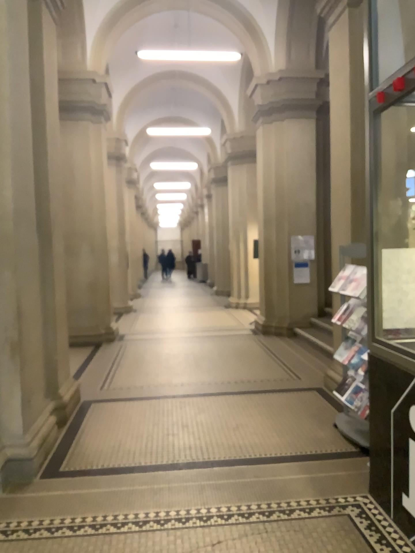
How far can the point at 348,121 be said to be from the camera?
184 inches

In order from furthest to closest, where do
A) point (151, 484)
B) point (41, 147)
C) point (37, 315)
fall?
point (41, 147) > point (37, 315) > point (151, 484)

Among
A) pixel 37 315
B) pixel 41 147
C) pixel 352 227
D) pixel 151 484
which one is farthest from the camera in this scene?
pixel 352 227

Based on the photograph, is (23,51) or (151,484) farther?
(23,51)

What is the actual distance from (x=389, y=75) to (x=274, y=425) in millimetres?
3072

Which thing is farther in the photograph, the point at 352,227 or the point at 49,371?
the point at 352,227

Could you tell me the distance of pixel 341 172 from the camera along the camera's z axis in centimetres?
478

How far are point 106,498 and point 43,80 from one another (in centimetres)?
363

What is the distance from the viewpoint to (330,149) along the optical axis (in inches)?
194

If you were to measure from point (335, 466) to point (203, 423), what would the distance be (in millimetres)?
1277

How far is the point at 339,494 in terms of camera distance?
2947 millimetres

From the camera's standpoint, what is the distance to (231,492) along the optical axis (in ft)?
9.88

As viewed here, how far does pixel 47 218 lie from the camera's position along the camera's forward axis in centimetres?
426

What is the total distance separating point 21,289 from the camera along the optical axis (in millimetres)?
3387

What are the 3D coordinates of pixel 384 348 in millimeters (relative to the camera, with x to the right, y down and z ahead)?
(1055, 458, 2760)

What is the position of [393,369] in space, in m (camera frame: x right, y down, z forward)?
(1.07, 0.57, 2.67)

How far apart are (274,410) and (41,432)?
82.9 inches

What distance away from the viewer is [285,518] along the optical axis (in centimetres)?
271

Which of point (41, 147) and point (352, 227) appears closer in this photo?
point (41, 147)

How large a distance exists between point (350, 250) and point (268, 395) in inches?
69.4

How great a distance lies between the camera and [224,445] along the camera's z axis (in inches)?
146

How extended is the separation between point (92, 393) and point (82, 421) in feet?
2.34

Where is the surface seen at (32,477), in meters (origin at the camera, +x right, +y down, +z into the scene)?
(-1.21, 1.44, 3.24)
